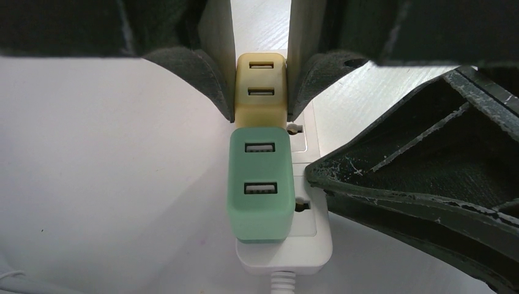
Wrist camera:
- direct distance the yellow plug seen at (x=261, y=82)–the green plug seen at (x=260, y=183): 5 centimeters
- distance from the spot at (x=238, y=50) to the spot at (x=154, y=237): 18 centimeters
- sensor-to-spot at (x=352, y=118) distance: 21 centimeters
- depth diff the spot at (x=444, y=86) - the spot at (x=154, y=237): -6 centimeters
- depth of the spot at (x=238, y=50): 26 centimeters
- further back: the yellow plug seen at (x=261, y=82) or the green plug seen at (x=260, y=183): the yellow plug
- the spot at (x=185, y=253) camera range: 16 centimeters
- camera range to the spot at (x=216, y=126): 21 centimeters
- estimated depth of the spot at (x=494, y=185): 9 centimeters
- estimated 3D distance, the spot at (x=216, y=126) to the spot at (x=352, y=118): 11 centimeters
